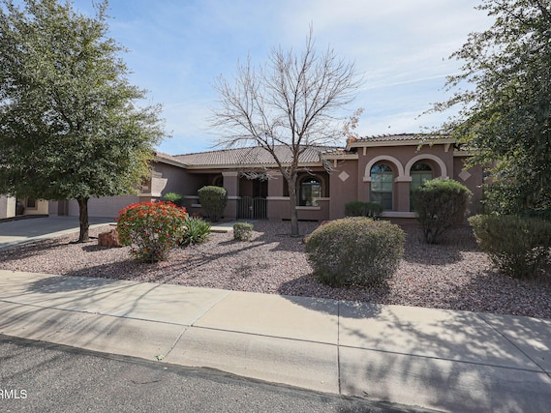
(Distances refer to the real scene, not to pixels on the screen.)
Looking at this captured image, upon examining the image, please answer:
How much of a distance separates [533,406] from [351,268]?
3.01 meters

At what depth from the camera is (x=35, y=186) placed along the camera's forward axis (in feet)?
28.8

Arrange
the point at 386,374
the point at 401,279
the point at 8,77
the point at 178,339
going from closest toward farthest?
1. the point at 386,374
2. the point at 178,339
3. the point at 401,279
4. the point at 8,77

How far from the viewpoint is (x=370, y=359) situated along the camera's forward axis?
3.19m

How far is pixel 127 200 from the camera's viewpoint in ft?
57.5

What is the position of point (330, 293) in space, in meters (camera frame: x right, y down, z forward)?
(0.97, 1.53, 5.31)

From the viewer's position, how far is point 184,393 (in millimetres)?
2720

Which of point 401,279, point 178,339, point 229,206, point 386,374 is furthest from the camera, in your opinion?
point 229,206

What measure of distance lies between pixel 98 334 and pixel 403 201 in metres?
12.8

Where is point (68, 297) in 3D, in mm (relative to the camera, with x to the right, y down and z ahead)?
(-3530, 1548, 5016)

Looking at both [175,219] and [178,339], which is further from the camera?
[175,219]

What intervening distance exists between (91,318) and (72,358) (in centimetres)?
94

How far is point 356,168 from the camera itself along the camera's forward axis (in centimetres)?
1503

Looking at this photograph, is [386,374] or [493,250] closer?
[386,374]

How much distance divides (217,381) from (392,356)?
1.85 metres

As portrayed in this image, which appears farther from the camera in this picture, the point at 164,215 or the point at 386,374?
the point at 164,215

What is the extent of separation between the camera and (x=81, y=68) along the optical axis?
9384mm

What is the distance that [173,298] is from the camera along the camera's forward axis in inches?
198

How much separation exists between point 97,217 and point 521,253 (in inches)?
765

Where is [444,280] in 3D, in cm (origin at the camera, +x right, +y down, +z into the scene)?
(336, 148, 606)

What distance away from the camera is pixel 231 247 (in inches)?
369

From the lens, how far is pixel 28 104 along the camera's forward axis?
26.7ft

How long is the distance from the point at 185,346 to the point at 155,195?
1362 centimetres
